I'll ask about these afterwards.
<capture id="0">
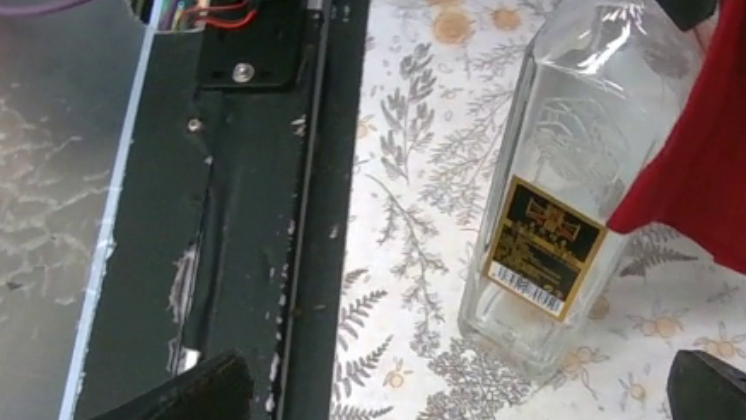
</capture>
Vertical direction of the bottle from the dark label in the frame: up
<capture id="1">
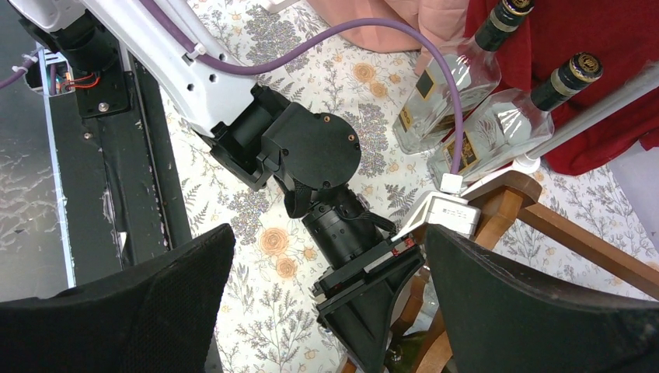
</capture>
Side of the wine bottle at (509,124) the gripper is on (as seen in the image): left
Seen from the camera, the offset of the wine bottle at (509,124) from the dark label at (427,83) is 7.4 cm to the right, 6.2 cm down and 5.6 cm back.
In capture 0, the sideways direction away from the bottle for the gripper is left.
